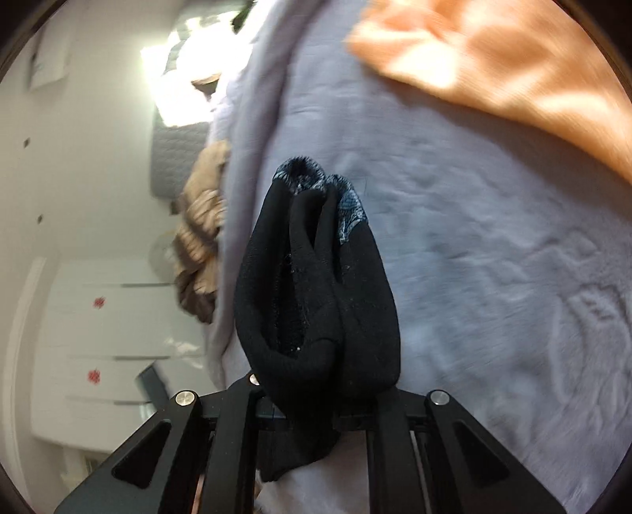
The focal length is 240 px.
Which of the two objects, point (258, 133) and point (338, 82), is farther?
point (258, 133)

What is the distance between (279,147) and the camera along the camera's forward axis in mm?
231

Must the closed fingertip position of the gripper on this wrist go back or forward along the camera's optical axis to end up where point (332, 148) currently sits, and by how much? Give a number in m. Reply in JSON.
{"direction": "forward", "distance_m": 0.028}

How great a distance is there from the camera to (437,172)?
9.3 cm

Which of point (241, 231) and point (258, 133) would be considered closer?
point (258, 133)

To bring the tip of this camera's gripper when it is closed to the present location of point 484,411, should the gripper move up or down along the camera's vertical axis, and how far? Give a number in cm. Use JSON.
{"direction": "down", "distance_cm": 2.3}

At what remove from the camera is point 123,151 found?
1188mm

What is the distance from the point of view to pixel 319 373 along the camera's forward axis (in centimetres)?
6.5

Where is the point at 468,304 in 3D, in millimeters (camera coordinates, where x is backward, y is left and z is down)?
(-88, -68, 15)

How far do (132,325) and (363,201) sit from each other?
7.220 feet

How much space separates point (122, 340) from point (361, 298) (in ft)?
7.154

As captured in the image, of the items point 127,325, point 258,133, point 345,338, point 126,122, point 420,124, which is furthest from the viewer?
point 127,325

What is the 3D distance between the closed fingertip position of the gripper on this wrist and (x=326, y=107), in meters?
0.163

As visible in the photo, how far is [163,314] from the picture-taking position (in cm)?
182.4

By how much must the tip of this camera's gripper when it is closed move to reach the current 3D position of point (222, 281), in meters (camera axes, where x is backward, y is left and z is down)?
(-0.292, 0.160, -0.016)

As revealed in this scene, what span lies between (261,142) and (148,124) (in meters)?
1.569

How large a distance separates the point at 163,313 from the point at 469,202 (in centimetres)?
224.3

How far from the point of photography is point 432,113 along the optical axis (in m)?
0.088

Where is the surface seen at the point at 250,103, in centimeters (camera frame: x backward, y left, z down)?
(-22.5, 6.9, -19.1)

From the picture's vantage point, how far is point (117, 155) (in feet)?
3.872

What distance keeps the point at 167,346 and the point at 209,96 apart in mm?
1835

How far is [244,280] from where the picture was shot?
0.083 meters

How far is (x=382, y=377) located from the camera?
0.071 metres

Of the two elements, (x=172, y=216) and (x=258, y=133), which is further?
(x=172, y=216)

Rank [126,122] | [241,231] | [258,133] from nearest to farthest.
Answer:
[258,133]
[241,231]
[126,122]

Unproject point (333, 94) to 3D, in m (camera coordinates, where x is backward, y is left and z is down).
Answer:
(-0.146, -0.017, -0.131)
